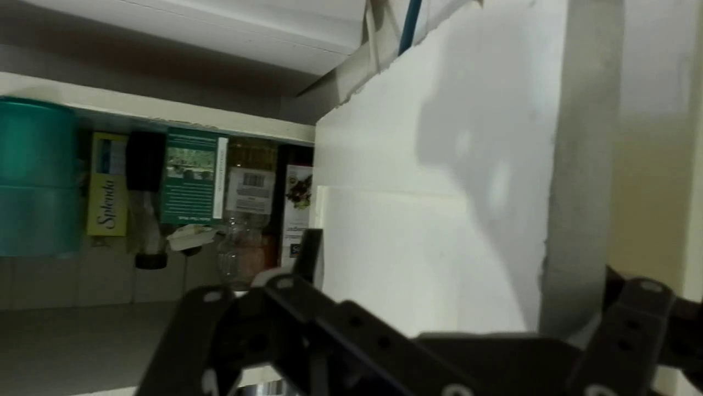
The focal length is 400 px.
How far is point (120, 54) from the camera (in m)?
0.53
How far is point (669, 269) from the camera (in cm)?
22.1
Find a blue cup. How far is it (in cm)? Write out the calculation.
Position in the image: (35, 181)
Opposite edges: (42, 102), (42, 256)
Apparent size = 256 - 102 = 154 px
Physical size ≈ 14.2 cm
Depth = focal length × physical size / apparent size = 400 × 14.2 / 154 = 36.9 cm
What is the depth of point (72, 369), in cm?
44.8
